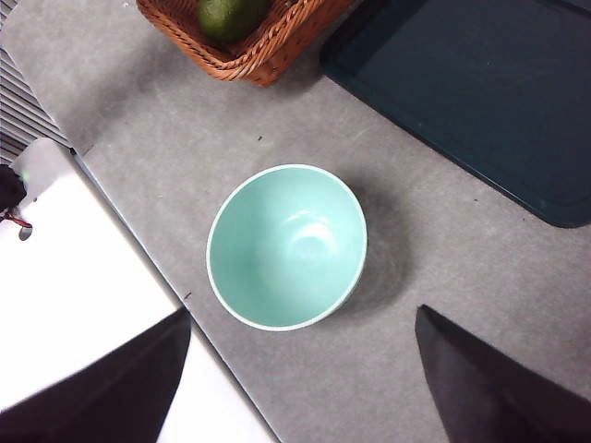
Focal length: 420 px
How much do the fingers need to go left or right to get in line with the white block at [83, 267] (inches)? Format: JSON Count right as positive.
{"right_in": -8.7}

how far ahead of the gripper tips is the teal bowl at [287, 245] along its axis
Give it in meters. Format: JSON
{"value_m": 0.216}

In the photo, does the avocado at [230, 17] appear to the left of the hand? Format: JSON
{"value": true}

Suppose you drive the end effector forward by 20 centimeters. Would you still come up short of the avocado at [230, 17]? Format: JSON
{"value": true}

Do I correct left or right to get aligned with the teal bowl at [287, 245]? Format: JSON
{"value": "left"}

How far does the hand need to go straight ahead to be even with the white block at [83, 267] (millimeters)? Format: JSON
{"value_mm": 271}

